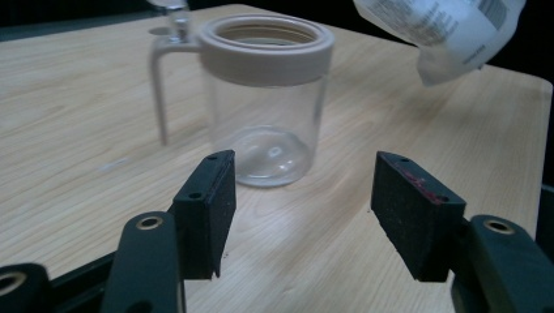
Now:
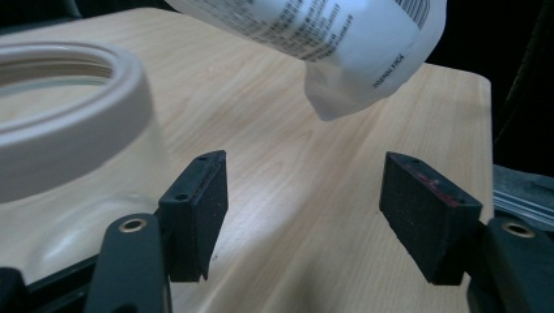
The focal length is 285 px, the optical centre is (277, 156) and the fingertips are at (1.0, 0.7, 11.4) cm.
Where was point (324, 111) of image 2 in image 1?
[426, 80]
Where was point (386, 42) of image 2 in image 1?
[475, 37]
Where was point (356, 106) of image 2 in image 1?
[448, 76]
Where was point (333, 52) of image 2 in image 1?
[444, 41]
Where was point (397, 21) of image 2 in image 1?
[484, 26]
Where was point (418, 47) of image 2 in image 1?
[495, 42]
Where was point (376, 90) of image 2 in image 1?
[464, 66]
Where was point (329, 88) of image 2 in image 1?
[435, 63]
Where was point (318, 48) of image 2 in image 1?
[436, 39]
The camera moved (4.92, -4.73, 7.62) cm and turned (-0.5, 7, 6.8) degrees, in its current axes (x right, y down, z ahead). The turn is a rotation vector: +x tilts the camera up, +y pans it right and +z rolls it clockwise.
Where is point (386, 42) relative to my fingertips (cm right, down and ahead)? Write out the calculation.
Same point in image 1: (475, 37)
Lens distortion: small, but there's too little parallax to triangulate reliably
Depth ~ 12.8 cm
Right of the camera = (x - centre x) * depth / focal length = (386 - 277) * 12.8 / 285 = 4.9 cm
Down from the camera = (y - centre y) * depth / focal length = (42 - 156) * 12.8 / 285 = -5.1 cm
Offset = (right, down, depth) - fingertips = (4.9, -5.1, 12.8) - (1.0, 0.7, 11.4) = (3.9, -5.8, 1.4) cm
Between the fingers? no
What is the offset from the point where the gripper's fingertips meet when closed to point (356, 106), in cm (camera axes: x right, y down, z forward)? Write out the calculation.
Same point in image 1: (448, 76)
Lens distortion: small
With the camera's turn undone = (448, 76) rotated by (0.5, -7, -6.8) degrees = (394, 62)
Disparity in y = 62 - 106 = -44 px
Pixels from centre = 62 - 156 = -94 px
Depth = (focal length * move down - pixels from centre * move ahead) / disparity = (285 * (-4.73) - (-94) * 7.62) / (-44) = (-1348.05 - (-716.28)) / (-44) = -631.77 / (-44) = 14.4 cm
Right of the camera = (x - centre x) * depth / focal length = (356 - 277) * 14.4 / 285 = 4.0 cm
Down from the camera = (y - centre y) * depth / focal length = (106 - 156) * 14.4 / 285 = -2.5 cm
Offset = (right, down, depth) - fingertips = (4.0, -2.5, 14.4) - (1.0, 0.7, 11.4) = (3.0, -3.2, 3.0) cm
Between the fingers? no
